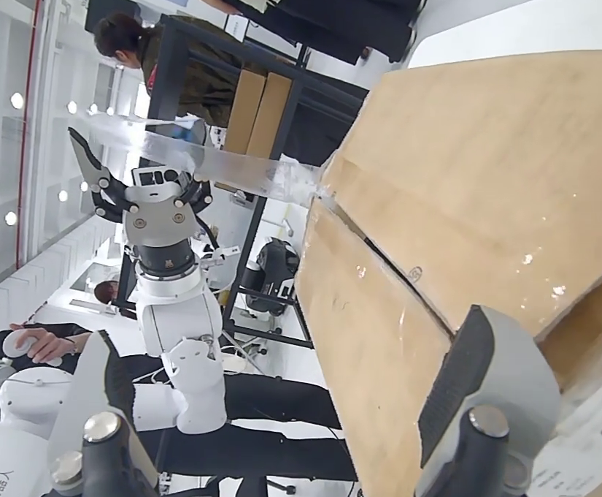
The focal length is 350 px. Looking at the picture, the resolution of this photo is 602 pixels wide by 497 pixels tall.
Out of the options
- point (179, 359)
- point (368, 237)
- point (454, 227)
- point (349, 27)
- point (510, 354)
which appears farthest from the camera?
point (349, 27)

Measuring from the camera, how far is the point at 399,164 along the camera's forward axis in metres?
0.259

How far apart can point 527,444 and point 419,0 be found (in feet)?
8.013

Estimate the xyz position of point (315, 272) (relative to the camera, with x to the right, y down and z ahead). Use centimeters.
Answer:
(1.6, 2.8, 36.3)

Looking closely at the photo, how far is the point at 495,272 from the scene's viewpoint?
14.6 centimetres

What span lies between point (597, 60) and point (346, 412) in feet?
0.772

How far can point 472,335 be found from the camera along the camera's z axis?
9.0 cm

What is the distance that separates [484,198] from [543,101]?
48 mm

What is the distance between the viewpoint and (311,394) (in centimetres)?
105.1

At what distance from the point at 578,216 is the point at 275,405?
1.004m

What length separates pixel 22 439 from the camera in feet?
1.341

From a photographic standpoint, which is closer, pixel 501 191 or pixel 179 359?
pixel 501 191

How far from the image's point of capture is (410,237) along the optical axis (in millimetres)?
213

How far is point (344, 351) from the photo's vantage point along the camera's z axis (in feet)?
0.869

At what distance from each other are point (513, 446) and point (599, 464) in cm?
14.1

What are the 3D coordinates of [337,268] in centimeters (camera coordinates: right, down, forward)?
(3.3, 2.1, 31.4)

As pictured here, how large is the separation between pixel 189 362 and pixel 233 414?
0.606 meters

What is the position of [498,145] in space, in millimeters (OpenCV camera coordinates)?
(97, -49, 174)

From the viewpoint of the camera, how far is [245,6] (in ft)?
6.020

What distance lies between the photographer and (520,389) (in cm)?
7.3

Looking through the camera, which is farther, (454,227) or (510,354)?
(454,227)

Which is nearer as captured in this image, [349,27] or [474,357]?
[474,357]

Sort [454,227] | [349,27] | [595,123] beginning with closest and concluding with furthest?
[595,123]
[454,227]
[349,27]
